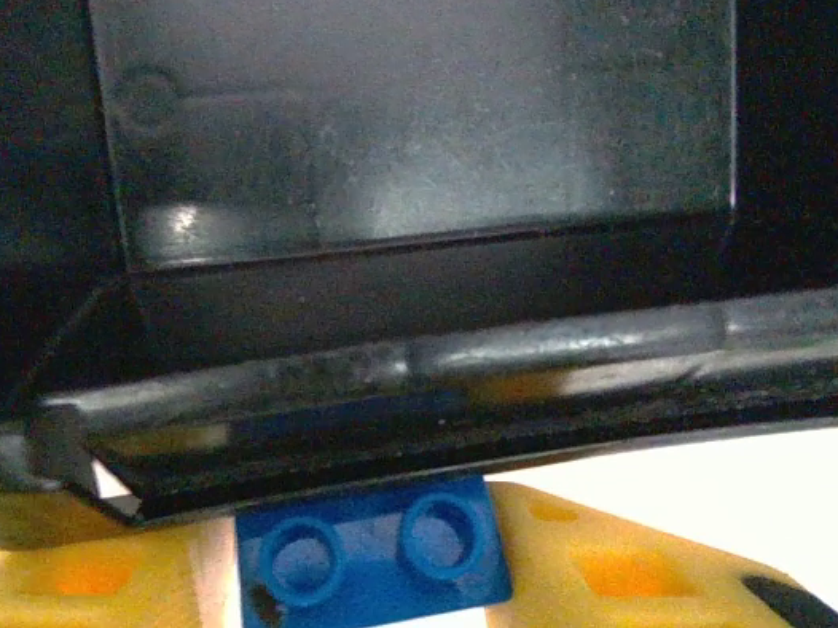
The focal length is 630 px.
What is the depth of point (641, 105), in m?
0.102
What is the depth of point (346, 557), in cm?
7.1
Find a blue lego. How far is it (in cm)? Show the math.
Pixel: (375, 557)
Edge pixels: (241, 582), (499, 533)
Size in pixels = √((499 - 241)² + (582 - 533)²) = 263 px
True size ≈ 2.9 cm
Distance = focal length × true size / size in pixels = 630 × 2.9 / 263 = 6.9 cm
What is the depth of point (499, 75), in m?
0.099
